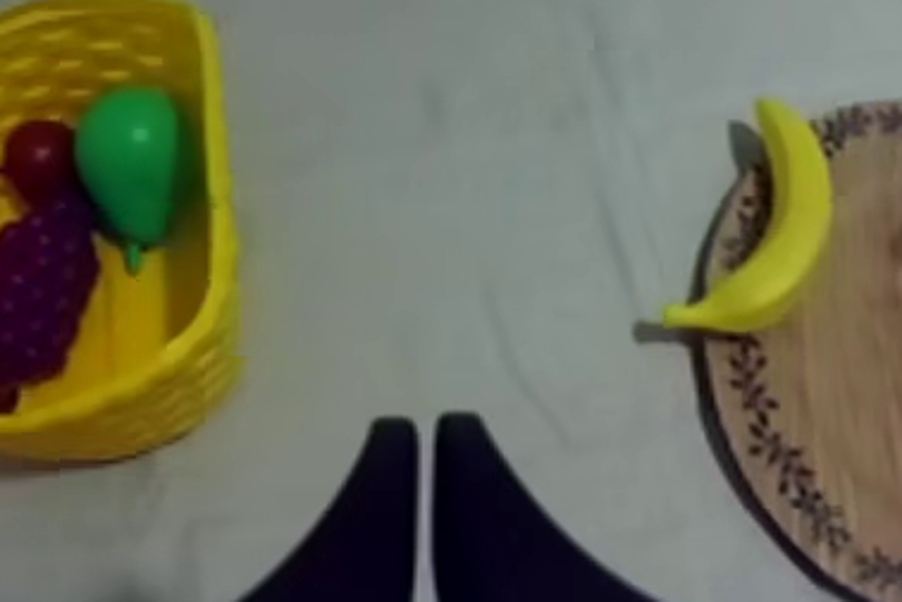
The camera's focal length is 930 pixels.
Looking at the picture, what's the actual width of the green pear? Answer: It measures about 5.9cm.
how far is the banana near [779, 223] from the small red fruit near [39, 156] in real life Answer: About 41.0cm, straight-line.
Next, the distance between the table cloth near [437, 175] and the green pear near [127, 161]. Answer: ~17.7cm
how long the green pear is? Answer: My estimate is 8.2cm.
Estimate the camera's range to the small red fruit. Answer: The depth is 49.3cm.
